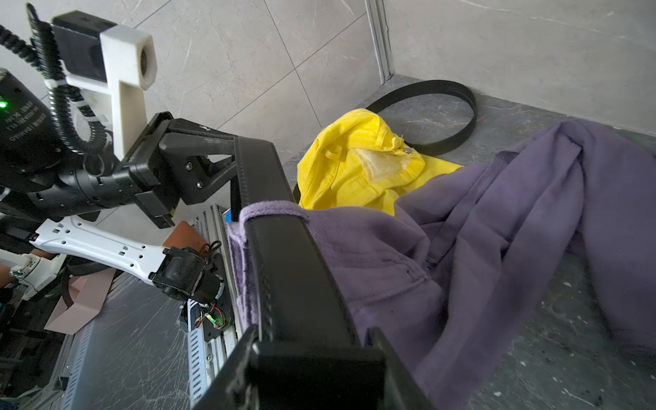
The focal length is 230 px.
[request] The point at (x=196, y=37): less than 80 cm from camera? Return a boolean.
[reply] True
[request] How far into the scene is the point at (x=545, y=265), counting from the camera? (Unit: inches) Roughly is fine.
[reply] 11 in
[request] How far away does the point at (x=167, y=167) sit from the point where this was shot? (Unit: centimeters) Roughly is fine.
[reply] 20 cm
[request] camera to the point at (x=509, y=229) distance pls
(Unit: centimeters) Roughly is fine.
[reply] 33 cm
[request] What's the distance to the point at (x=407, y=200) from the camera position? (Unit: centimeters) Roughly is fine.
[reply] 39 cm
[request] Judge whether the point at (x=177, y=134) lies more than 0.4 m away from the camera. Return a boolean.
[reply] False
